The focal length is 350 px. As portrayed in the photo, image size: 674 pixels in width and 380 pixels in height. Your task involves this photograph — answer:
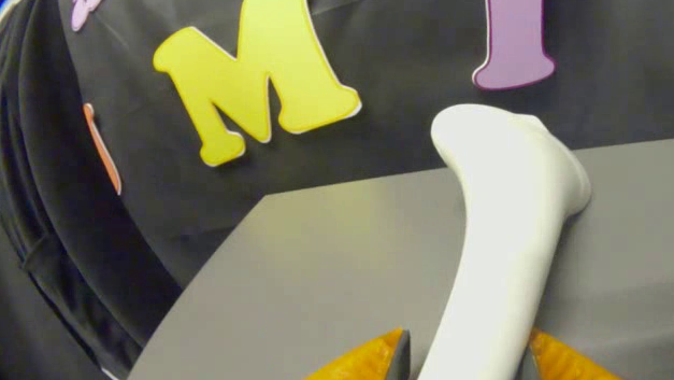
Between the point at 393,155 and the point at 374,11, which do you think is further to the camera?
the point at 393,155

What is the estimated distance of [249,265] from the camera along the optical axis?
280 millimetres

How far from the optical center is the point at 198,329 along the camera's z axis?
0.230 m

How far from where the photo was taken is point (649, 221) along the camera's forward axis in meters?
0.127

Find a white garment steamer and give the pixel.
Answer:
(489,268)

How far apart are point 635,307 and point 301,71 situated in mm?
565

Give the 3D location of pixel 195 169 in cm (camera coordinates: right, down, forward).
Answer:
(-33.4, -5.2, 74.2)

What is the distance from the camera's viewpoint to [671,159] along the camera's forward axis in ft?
0.509

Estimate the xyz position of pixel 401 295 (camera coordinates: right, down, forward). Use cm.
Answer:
(3.2, 6.4, 17.6)

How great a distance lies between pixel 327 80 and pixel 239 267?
38.1cm

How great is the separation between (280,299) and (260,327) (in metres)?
0.027

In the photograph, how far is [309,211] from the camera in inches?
12.66

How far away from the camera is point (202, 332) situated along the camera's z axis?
0.736 ft

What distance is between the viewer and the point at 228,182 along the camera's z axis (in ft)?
2.393

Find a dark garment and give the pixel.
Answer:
(36, 160)

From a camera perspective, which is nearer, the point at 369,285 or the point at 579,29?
the point at 369,285

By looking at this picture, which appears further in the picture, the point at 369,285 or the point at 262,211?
the point at 262,211

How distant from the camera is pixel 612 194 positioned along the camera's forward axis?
0.527 feet

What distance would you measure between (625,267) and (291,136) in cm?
57.3
